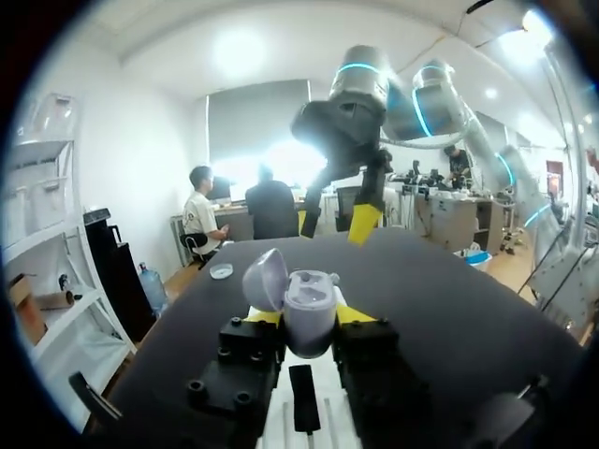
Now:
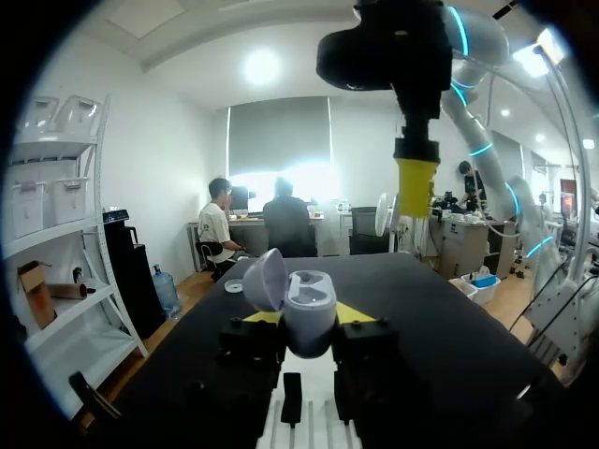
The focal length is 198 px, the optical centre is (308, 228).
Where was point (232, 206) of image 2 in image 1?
[214, 195]
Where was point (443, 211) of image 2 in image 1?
[429, 189]
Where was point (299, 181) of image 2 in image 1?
[280, 165]
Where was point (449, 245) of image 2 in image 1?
[438, 223]
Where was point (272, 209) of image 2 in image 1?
[255, 194]
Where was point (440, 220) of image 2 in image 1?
[427, 198]
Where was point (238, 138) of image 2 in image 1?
[217, 127]
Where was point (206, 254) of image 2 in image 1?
[191, 247]
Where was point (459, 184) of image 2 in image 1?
[443, 164]
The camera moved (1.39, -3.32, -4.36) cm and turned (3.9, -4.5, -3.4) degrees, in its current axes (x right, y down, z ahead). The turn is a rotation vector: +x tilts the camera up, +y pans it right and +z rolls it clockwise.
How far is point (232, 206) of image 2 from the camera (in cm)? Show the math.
Match in image 1: (214, 195)
Lens distortion: too large to triangulate
Depth by eye: about 259.7 cm
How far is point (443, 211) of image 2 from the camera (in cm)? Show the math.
Match in image 1: (429, 189)
Lens distortion: too large to triangulate
Depth by eye: about 177.1 cm
